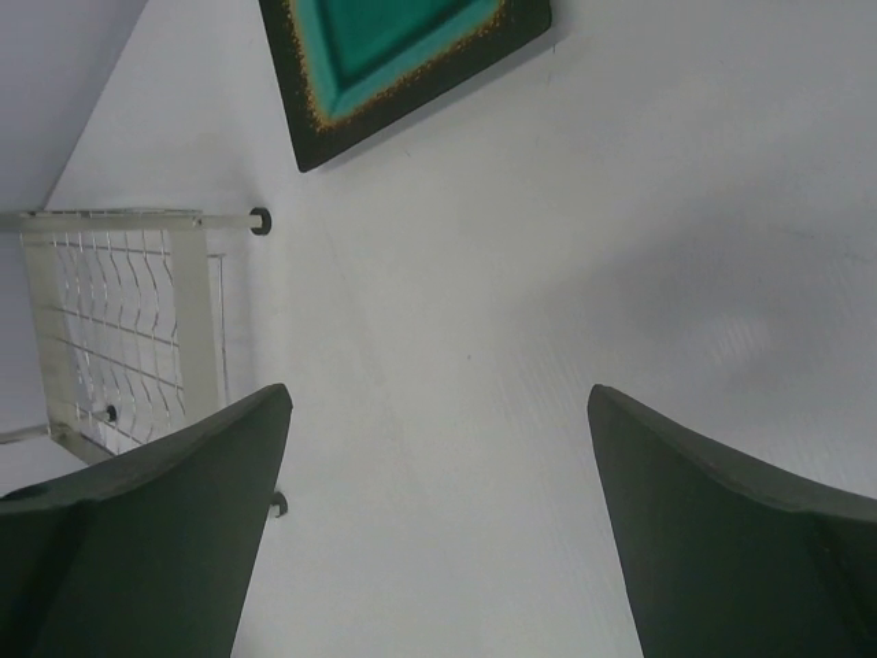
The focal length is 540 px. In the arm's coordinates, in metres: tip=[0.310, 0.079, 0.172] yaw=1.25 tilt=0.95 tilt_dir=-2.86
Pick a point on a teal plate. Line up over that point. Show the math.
Teal plate: at (358, 62)
Going straight down, the gripper lands at: (631, 334)
Offset right in the picture ≈ -0.186 m
Offset up in the picture ≈ 0.169 m
Picture right, in the arm's axes = (cos(yaw), sin(yaw)) = (cos(1.25), sin(1.25)) = (0.315, 0.949)
Picture up, in the arm's axes = (-sin(yaw), cos(yaw)) = (-0.949, 0.315)
Move = offset right × picture right + offset up × picture up = -0.186 × (0.315, 0.949) + 0.169 × (-0.949, 0.315) = (-0.219, -0.123) m
New position = tip + move = (0.310, 0.079) + (-0.219, -0.123) = (0.091, -0.044) m
Length of the move = √((-0.219)² + (-0.123)²) = 0.251 m
Lined up to begin with (within 0.02 m)? 0.251 ≥ 0.02, so no
